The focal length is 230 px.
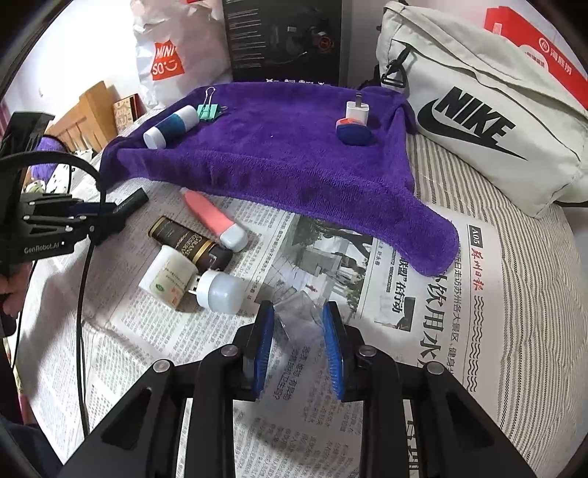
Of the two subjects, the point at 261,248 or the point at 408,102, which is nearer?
the point at 261,248

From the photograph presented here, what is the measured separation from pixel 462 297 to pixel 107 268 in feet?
0.924

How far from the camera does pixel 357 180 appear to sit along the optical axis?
13.1 cm

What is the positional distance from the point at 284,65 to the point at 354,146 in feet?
0.798

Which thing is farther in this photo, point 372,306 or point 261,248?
point 261,248

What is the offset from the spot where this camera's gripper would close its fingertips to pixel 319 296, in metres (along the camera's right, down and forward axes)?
(0.011, -0.009, 0.004)

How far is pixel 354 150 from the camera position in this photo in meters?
0.208

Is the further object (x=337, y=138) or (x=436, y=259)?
(x=337, y=138)

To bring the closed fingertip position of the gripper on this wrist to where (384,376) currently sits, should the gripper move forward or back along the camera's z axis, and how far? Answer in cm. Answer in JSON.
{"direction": "back", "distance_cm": 6.6}

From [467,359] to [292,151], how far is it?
228mm

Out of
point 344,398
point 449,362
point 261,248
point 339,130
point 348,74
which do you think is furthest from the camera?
point 348,74

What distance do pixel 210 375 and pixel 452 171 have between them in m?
0.281

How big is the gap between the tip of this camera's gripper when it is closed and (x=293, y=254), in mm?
40

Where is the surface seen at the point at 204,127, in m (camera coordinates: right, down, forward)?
(-0.129, -0.170, 0.256)

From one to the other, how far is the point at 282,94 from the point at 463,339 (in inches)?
13.85

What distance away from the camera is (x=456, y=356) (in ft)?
0.338

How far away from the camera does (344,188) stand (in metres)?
0.135

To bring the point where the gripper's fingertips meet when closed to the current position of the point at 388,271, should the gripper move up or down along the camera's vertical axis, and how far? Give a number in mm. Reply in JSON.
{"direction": "up", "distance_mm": 23}

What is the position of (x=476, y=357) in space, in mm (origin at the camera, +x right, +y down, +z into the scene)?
(115, 69, 100)

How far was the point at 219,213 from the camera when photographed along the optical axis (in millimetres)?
156

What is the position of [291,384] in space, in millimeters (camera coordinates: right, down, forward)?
(-4, 69, 103)

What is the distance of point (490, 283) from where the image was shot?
12.4cm

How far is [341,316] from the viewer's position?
125 millimetres

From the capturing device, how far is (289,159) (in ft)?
0.658

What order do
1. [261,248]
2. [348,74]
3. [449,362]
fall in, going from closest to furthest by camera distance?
1. [449,362]
2. [261,248]
3. [348,74]

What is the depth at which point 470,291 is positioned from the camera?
12.4 centimetres

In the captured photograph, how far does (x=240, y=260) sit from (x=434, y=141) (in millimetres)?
277
